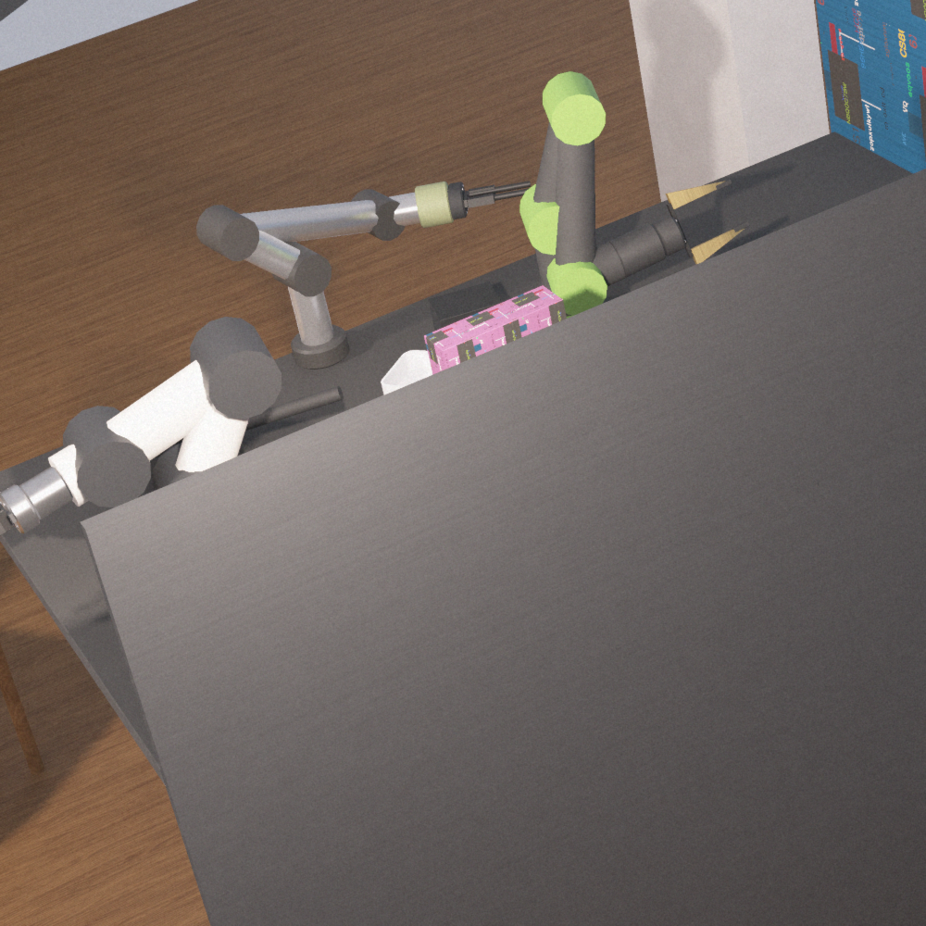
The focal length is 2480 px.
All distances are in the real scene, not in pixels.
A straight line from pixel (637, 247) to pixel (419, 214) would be 0.46 m long.
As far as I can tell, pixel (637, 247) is 3.82 m from the camera.
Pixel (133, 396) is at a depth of 5.95 m.
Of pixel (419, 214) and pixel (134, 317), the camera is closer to pixel (419, 214).
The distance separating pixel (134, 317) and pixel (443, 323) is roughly 2.58 m.
